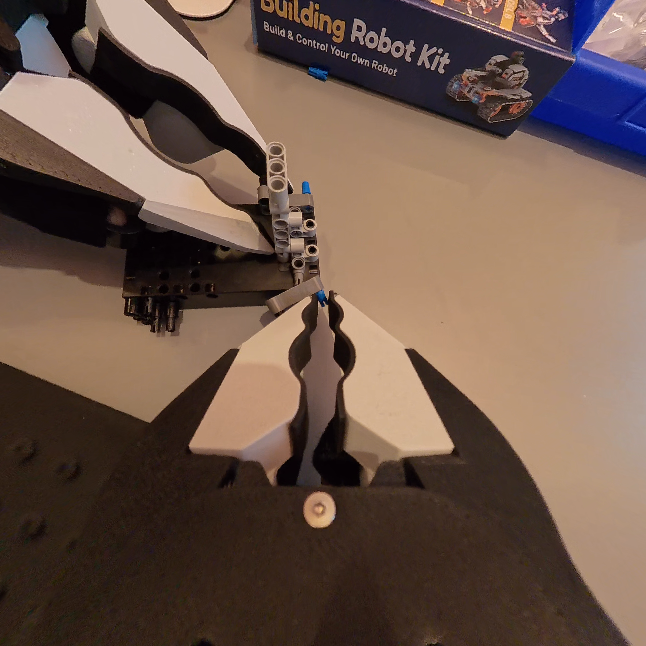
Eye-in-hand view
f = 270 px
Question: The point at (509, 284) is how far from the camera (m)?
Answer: roughly 0.195 m

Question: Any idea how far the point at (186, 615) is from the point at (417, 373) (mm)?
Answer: roughly 72 mm

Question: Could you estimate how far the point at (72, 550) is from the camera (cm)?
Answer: roughly 11.6 cm

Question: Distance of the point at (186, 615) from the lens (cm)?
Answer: roughly 3.8 cm

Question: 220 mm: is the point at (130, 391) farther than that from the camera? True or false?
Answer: false

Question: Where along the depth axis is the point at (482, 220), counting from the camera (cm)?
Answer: roughly 20.7 cm

